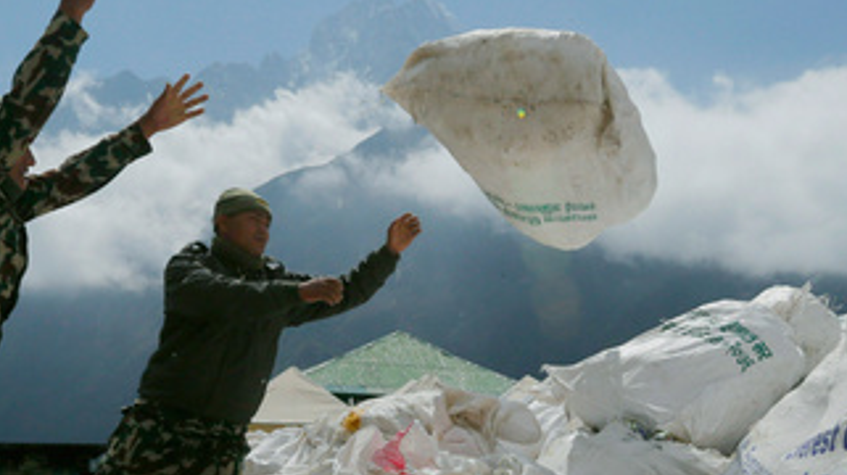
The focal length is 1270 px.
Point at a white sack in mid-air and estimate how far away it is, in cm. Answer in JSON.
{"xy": [534, 127], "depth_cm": 323.0}
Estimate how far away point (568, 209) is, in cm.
335.7
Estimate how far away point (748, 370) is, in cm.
340.9
